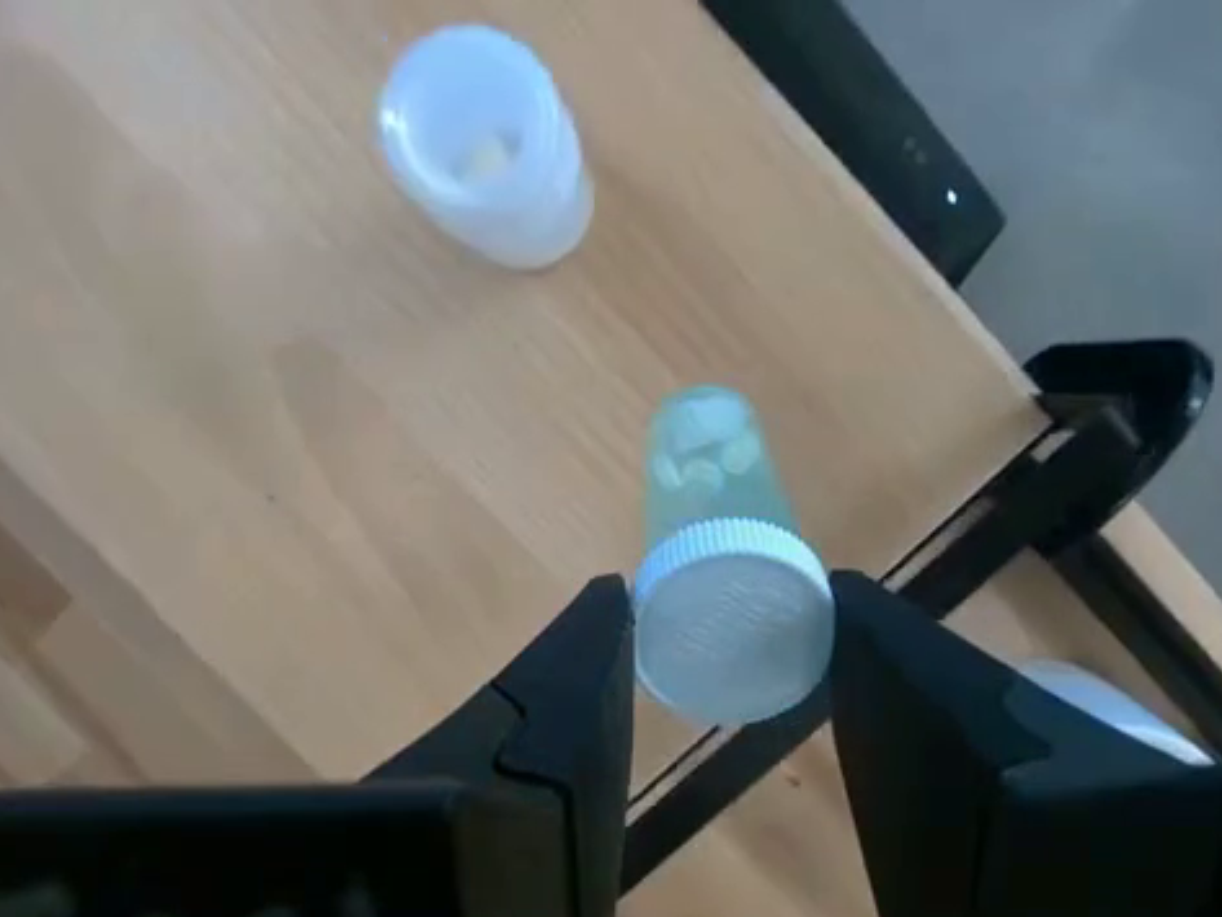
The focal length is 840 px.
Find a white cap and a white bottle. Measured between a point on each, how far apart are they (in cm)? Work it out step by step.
White cap: at (729, 590), depth ≈ 9.7 cm
White bottle: at (476, 133), depth ≈ 14.2 cm
Difference in the image plane ≈ 8.1 cm
Depth difference = 14.2 - 9.7 = 4.5 cm
Distance = sqrt(difference in the image plane^2 + depth difference^2) = sqrt(8.1^2 + 4.5^2) = 9.3 cm
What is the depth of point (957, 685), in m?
0.073
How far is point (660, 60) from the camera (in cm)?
20.1
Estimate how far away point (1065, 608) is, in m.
0.356
